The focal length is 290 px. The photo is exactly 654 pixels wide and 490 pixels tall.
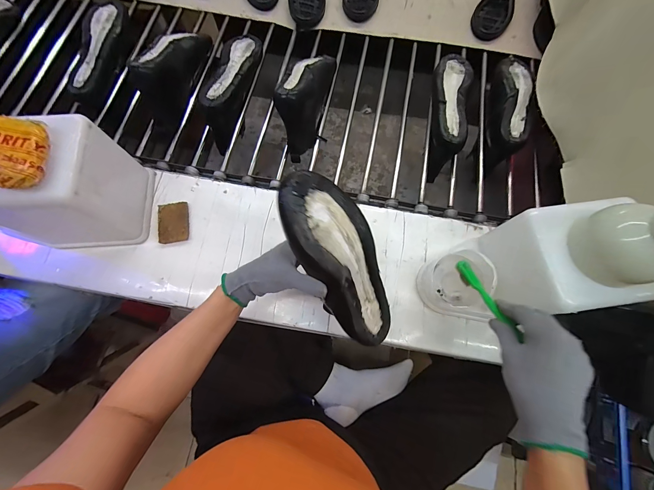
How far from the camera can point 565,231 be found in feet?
1.13

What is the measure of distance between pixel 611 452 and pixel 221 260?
0.84 meters

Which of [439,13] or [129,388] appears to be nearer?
[129,388]

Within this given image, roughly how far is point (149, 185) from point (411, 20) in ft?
2.39

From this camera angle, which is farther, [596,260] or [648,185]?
[648,185]

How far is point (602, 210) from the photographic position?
1.094 feet

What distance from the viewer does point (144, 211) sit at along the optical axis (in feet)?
1.63

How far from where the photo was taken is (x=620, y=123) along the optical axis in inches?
17.40

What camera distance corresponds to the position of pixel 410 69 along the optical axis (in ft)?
2.22

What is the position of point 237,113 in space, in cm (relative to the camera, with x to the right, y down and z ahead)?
(-18.9, -27.7, 60.2)

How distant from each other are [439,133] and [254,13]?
0.56m

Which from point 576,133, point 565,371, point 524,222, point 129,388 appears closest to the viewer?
point 565,371

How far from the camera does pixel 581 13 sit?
1.735ft

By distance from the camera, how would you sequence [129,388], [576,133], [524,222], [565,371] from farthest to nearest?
1. [576,133]
2. [524,222]
3. [129,388]
4. [565,371]

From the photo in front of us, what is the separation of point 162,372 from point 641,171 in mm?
692

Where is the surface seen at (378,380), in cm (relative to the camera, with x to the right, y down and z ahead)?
(10.8, 28.4, 59.7)

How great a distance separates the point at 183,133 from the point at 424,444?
81.4 centimetres

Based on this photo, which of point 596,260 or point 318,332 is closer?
point 596,260

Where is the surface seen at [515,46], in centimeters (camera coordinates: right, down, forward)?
(46.7, -49.1, 70.7)

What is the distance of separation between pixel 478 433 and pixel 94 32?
111.3 cm

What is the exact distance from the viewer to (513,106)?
0.57m

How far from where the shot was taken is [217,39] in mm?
683

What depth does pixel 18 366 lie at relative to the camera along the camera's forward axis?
547mm
